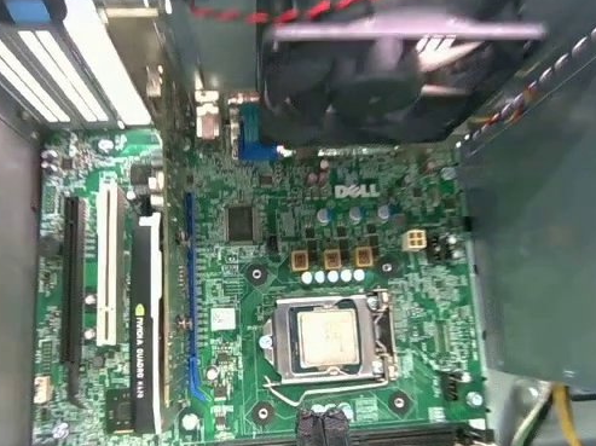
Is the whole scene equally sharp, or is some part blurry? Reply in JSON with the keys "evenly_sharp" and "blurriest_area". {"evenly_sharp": false, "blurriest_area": "the dark object near the top"}
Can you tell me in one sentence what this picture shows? It's a view down into an open computer case, showing a green Dell motherboard with an exposed processor and an NVIDIA Quadro graphics card.
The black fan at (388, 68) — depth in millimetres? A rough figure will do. That's 176 millimetres.
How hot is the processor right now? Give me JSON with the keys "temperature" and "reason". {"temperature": null, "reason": "A photo can't show how hot the processor is, so I can't tell."}
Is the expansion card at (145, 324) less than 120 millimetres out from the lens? no
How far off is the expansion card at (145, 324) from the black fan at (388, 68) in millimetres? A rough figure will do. Around 137 millimetres, point to point.
